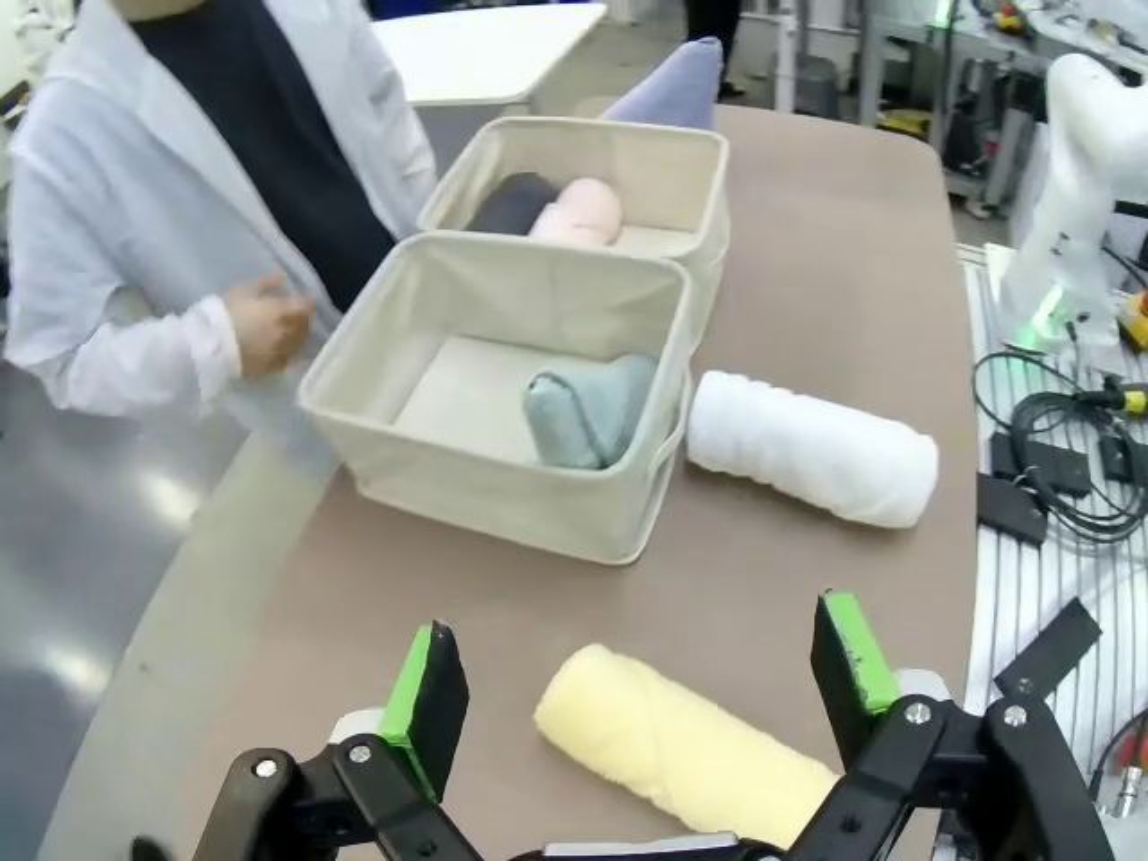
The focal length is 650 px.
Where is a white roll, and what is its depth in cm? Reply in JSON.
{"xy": [858, 465], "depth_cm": 47.3}
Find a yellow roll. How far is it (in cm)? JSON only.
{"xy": [616, 716], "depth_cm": 38.9}
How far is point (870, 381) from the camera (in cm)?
60.4
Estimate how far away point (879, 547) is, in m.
0.505
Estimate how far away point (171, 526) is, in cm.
166.3
